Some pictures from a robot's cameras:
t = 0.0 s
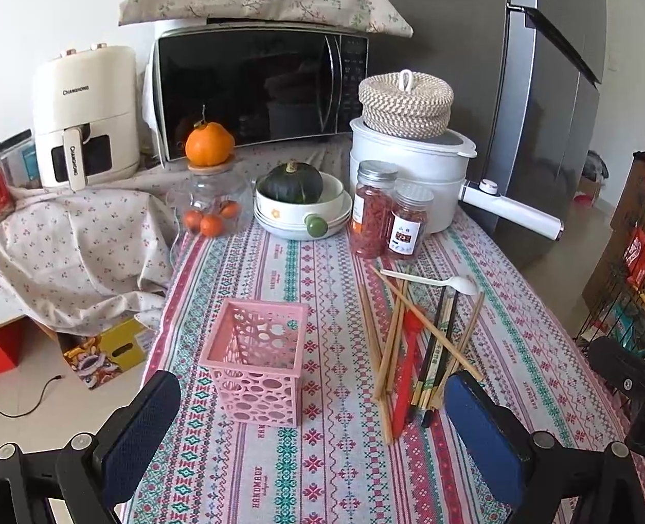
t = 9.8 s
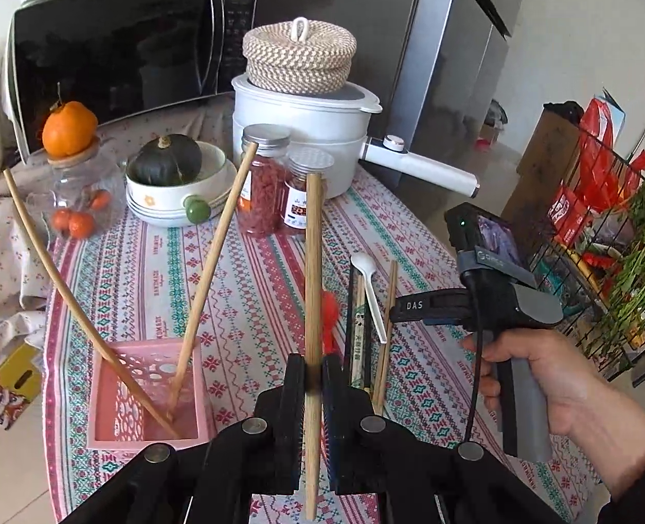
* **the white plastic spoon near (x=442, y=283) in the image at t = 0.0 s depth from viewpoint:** 46.1 cm
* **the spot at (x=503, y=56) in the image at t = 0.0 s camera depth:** 49.4 cm
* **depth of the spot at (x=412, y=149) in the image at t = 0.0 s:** 45.8 cm
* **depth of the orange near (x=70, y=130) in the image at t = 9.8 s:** 27.4 cm
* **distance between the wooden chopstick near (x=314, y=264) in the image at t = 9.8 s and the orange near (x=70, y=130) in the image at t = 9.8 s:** 37.5 cm
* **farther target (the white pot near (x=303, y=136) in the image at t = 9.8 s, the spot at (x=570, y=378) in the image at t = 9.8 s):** the white pot near (x=303, y=136) in the image at t = 9.8 s
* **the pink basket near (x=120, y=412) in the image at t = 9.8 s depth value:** 17.3 cm
